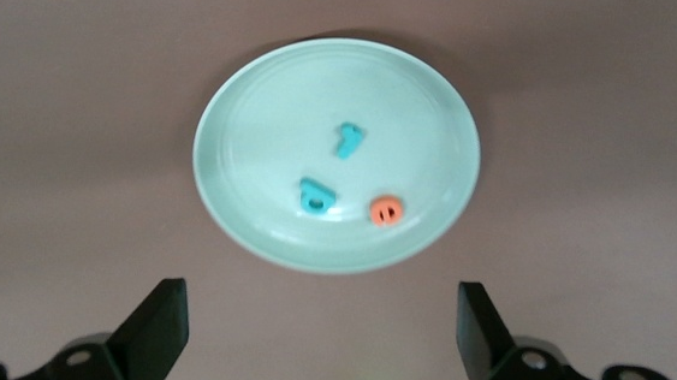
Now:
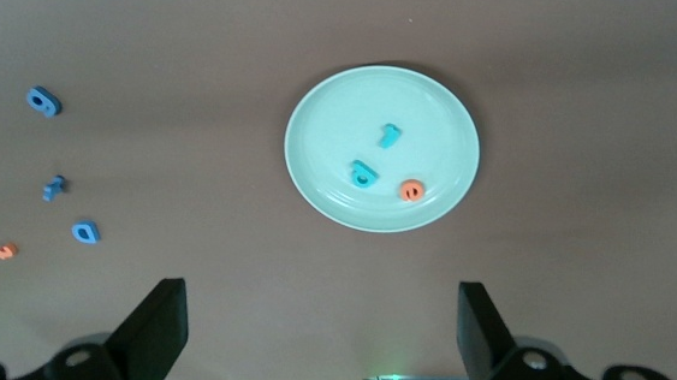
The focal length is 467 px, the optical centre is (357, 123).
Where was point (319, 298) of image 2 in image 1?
[276, 357]
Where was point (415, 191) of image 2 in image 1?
[391, 212]
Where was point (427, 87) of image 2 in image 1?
[398, 64]
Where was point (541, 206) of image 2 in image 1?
[559, 211]
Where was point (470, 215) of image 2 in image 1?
[467, 234]
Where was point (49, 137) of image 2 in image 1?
out of view
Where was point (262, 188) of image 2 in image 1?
[176, 228]
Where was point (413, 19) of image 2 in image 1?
out of view
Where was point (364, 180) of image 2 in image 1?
[319, 205]
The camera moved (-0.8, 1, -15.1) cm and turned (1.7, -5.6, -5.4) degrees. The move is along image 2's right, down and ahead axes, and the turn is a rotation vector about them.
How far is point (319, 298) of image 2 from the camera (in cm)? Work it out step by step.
Match in image 1: (276, 357)
Lens distortion: small
With the camera's turn undone = (276, 357) rotated by (-1.7, 5.6, 5.4) degrees = (299, 364)
Shift in y = 364 - 298 = 66 px
Pixels from centre = 364 - 123 = 241 px
Depth = (focal length * move down - pixels from centre * move ahead) / shift = (467 * 1 - 241 * (-15.1)) / 66 = (467 - (-3639.1)) / 66 = 4106.1 / 66 = 62.2 cm
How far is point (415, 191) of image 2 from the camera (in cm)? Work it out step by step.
Match in image 1: (391, 212)
Lens distortion: small
With the camera's turn undone = (391, 212) rotated by (-1.7, 5.6, 5.4) degrees = (428, 233)
Shift in y = 233 - 191 = 42 px
Pixels from centre = 233 - 123 = 110 px
Depth = (focal length * move down - pixels from centre * move ahead) / shift = (467 * 1 - 110 * (-15.1)) / 42 = (467 - (-1661)) / 42 = 2128 / 42 = 50.7 cm
